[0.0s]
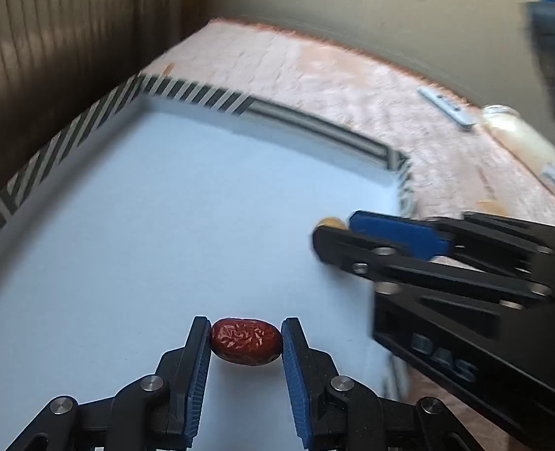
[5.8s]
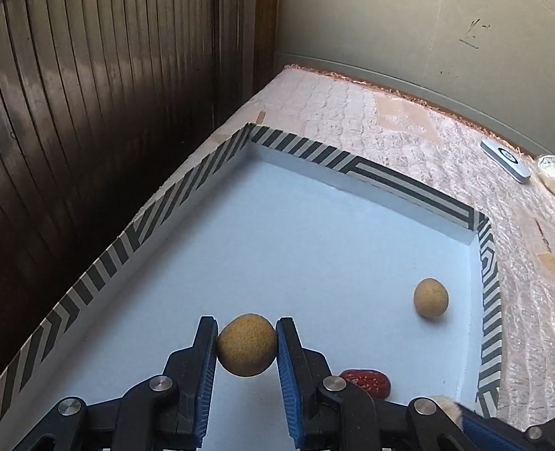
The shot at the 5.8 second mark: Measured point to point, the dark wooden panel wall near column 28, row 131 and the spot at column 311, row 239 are 25.5 centimeters apart.
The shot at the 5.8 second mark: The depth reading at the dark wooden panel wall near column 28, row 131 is 18.7 centimeters.
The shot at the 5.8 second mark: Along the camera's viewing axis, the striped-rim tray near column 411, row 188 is 23.0 centimeters out.
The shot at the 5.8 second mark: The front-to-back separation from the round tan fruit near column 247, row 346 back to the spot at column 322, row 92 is 34.4 centimeters.
